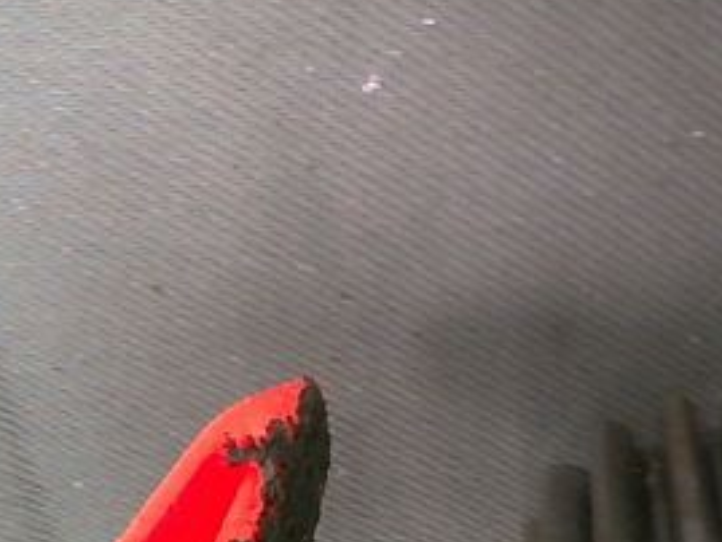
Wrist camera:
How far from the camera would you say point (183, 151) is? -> It's roughly 0.101 m from the lens.
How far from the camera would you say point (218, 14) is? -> It's roughly 0.093 m from the lens.
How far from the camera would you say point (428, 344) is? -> It's roughly 0.108 m from the lens.
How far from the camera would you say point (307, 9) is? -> It's roughly 0.092 m from the lens.
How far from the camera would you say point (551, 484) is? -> It's roughly 0.112 m from the lens.
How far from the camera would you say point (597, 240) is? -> It's roughly 0.099 m from the lens.
